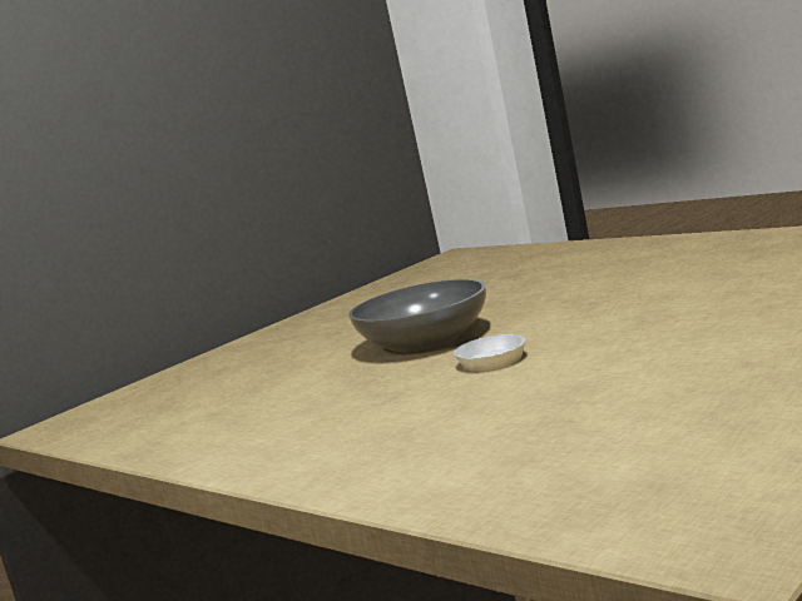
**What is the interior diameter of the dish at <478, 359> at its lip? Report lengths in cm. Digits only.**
7

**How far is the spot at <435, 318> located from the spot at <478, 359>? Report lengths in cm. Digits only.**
9

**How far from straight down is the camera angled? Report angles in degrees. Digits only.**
78

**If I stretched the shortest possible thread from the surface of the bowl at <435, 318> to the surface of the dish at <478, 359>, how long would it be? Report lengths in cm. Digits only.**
4

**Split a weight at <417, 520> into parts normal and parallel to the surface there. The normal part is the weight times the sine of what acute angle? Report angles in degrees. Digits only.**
90

